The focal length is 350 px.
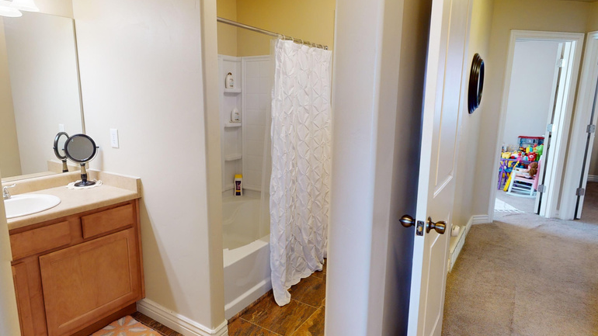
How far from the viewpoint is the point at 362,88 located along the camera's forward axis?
1179 millimetres

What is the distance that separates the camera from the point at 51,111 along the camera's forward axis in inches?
80.5

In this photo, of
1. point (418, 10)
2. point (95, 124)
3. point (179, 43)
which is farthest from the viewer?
point (95, 124)

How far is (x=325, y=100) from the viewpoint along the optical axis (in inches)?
104

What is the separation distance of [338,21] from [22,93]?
1926 millimetres

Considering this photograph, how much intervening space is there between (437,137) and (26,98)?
2245 millimetres

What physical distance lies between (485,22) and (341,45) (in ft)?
8.43

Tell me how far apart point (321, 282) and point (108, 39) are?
2.16 meters

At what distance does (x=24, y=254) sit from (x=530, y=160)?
612cm

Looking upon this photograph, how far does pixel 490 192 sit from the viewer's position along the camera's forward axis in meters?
3.95

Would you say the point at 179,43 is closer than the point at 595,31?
Yes

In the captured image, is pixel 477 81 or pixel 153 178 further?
pixel 477 81

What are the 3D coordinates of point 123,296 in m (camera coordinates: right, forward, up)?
(-1.05, 2.01, -0.76)

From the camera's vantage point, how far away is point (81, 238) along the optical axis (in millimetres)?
1758

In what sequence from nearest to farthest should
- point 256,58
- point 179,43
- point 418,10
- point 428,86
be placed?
point 428,86 < point 418,10 < point 179,43 < point 256,58

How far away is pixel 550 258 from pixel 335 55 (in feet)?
10.1

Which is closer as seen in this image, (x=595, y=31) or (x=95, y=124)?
(x=95, y=124)

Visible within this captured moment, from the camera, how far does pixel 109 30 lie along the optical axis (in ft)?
6.29

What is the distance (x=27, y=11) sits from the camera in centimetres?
188

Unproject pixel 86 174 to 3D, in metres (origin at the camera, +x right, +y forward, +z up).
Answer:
(-1.34, 2.10, -0.04)

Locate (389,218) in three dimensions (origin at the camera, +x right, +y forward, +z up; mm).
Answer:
(342, 1371, -193)

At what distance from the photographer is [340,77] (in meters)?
1.23

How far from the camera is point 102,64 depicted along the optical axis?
6.50 ft
